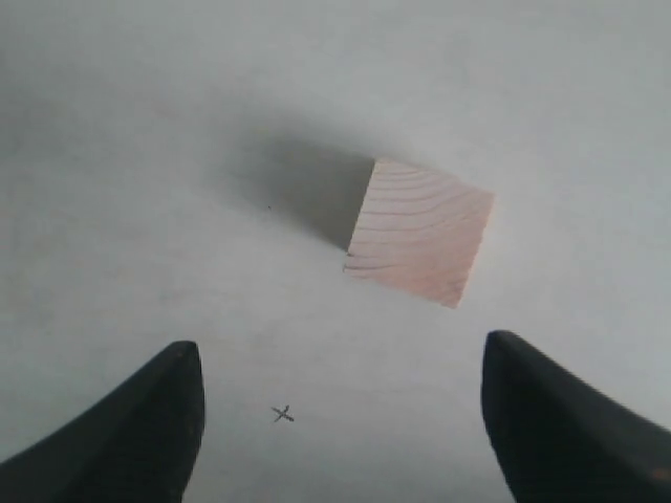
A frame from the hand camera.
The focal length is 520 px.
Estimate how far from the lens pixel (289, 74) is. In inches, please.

7.8 in

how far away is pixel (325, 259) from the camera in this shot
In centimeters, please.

20.4 cm

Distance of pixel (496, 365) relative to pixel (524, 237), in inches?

3.8 in

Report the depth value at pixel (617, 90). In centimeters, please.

18.7 cm

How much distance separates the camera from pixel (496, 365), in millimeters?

110 mm

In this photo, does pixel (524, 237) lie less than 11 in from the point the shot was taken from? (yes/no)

yes

